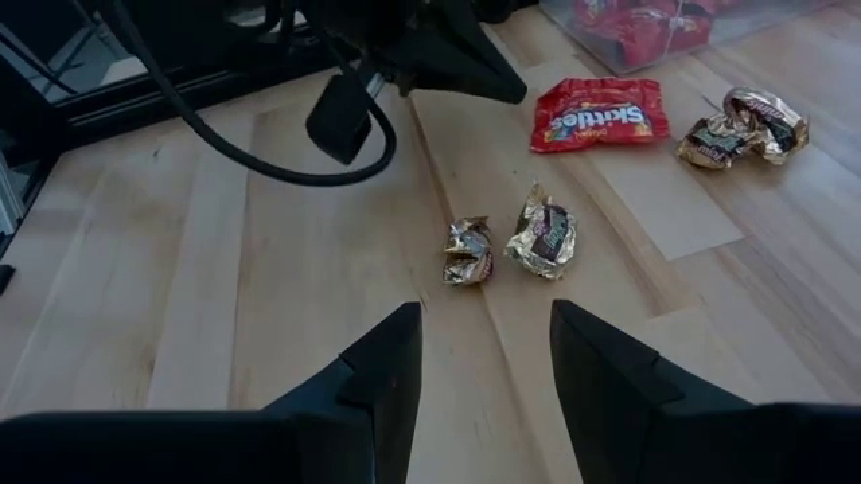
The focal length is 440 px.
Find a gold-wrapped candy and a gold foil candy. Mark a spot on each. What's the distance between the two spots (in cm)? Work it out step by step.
Gold-wrapped candy: at (540, 246), depth ~ 21.8 cm
Gold foil candy: at (755, 108), depth ~ 24.0 cm
Gap in the image plane ~ 14.7 cm
Depth gap = 24.0 - 21.8 = 2.2 cm
Total distance = sqrt(gap in the image plane**2 + depth gap**2) = sqrt(14.7**2 + 2.2**2) = 14.9 cm
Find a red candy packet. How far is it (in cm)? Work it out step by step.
Position in the image: (593, 112)
Edge pixels: (535, 118), (661, 105)
Size in the image = sqrt((661 - 535)**2 + (118 - 105)**2) = 127 px
True size ~ 8.0 cm
Depth = focal length * true size / size in the image = 440 * 8.0 / 127 = 27.7 cm
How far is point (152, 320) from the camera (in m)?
0.261
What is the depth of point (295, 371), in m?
0.220
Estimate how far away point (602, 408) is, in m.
0.075
